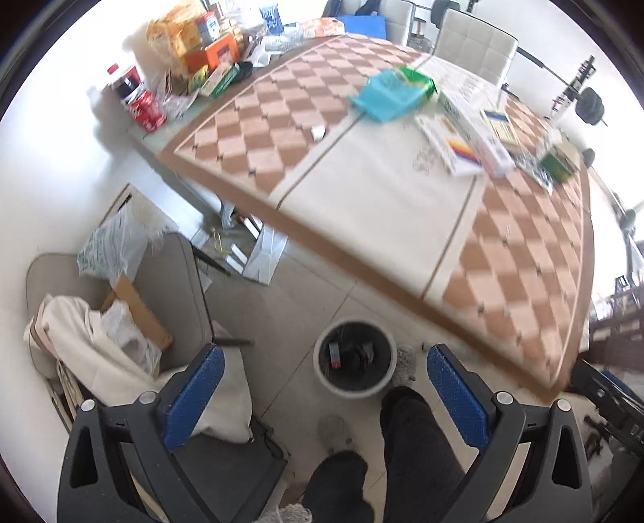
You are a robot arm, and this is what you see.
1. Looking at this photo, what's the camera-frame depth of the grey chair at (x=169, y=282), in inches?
About 23.8in.
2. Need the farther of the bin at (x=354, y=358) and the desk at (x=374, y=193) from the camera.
The bin is more distant.
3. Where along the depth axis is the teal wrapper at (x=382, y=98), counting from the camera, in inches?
13.9in or so.
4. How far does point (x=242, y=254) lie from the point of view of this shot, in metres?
Point (x=242, y=254) sits about 1.005m away.
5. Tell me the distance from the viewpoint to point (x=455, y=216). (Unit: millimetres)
Around 309mm.
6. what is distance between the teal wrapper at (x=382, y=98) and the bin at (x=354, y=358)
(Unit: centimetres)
roughly 79.0cm
